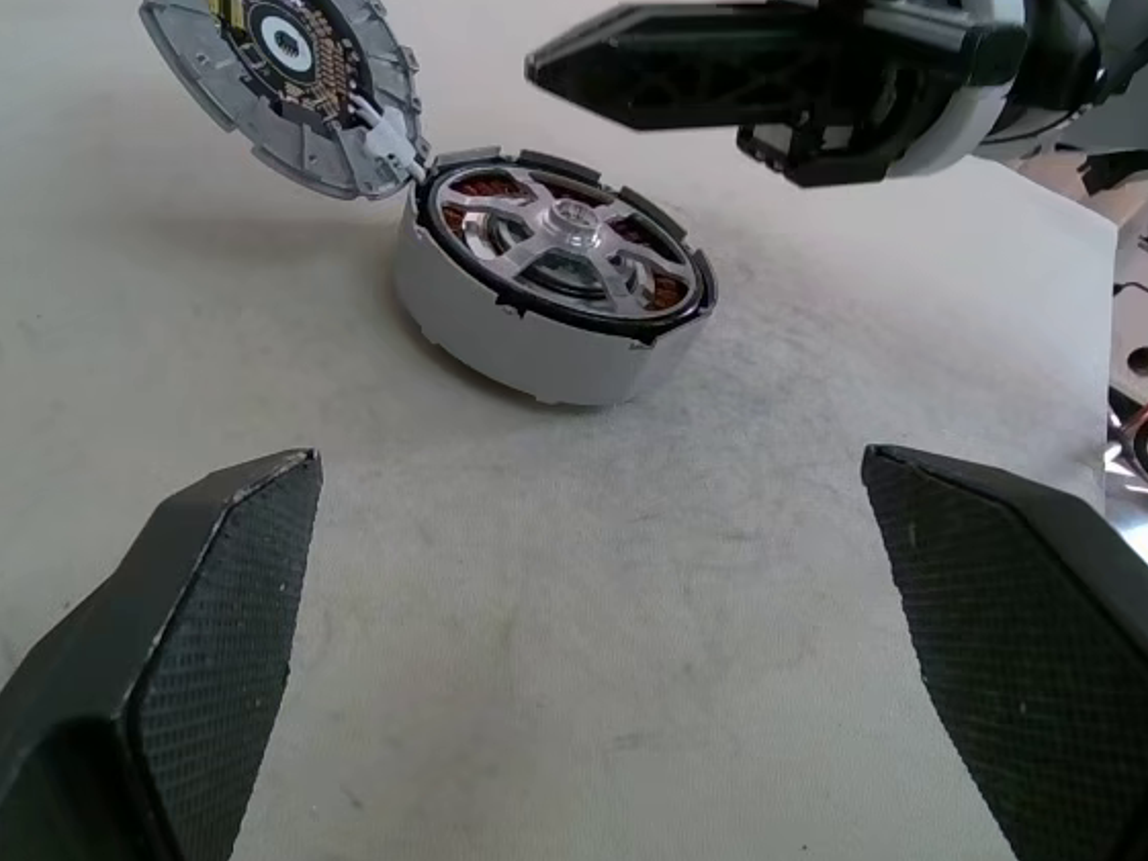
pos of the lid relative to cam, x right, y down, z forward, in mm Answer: -60, -94, 193
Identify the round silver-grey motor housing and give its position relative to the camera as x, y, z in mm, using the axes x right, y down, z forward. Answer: 13, -29, 205
